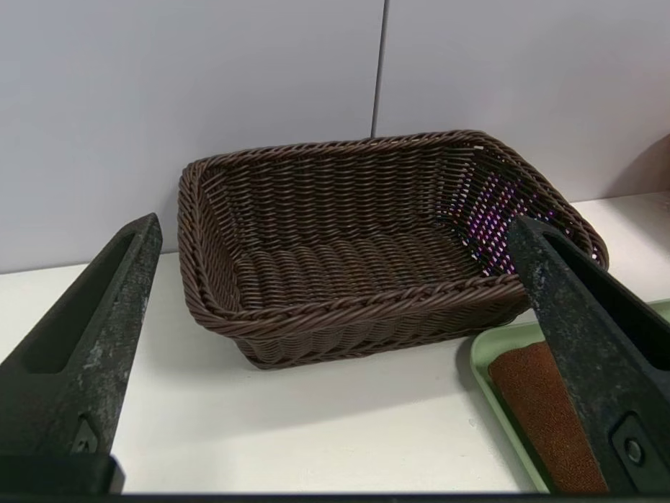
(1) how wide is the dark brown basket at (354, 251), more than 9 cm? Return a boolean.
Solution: true
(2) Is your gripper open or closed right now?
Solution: My gripper is open.
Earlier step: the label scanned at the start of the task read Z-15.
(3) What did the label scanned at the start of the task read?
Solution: Z-15
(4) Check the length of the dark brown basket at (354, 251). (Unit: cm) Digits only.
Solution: 29.8
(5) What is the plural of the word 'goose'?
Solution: Geese
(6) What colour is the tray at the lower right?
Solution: Light green
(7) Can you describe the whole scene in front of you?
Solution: An empty, dark brown woven basket sits on a white surface in front of a pale wall or panel. At the lower right, partly hidden by one of my gripper's fingers, is a light green tray with a brown, rough-looking item in it.
